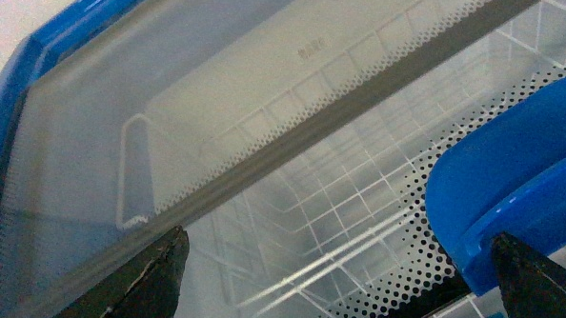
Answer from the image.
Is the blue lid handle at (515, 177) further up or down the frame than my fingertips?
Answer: up
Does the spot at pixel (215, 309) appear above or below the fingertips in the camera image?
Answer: below
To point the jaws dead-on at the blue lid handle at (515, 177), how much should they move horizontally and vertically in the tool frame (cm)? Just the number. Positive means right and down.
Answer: +4.7, -1.6
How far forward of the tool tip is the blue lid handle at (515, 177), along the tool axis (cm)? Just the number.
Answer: 0.8
